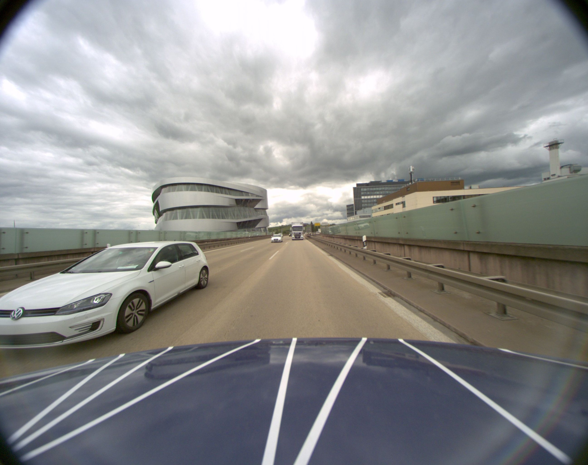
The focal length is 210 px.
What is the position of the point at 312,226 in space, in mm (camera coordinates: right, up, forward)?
(5709, 2696, 69245)

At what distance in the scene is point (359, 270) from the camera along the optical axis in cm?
825

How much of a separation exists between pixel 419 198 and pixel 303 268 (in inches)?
2767

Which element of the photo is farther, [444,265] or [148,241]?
[148,241]

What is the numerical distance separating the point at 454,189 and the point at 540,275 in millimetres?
83236

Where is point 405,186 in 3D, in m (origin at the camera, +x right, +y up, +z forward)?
(40.60, 17.76, 75.61)

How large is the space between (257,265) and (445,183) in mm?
79958

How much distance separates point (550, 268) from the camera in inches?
127

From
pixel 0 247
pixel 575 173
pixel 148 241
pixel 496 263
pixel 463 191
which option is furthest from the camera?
pixel 575 173

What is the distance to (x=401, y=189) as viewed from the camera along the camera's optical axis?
258 feet

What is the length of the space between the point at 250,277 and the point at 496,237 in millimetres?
7154

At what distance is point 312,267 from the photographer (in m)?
9.91

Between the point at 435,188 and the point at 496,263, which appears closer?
the point at 496,263

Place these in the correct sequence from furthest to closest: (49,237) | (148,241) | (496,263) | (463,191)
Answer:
(463,191) > (148,241) > (49,237) > (496,263)

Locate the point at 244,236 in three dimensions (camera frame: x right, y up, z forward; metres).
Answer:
(-10.34, -0.37, 41.93)

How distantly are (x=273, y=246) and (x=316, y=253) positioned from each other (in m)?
10.4

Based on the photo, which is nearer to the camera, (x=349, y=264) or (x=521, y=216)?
(x=521, y=216)

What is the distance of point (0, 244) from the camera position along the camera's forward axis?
7.70m

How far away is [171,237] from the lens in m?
18.2

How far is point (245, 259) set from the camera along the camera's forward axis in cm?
1377

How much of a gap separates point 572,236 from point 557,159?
116 meters

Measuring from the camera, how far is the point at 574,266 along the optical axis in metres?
2.94

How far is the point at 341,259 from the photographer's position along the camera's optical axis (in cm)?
1170
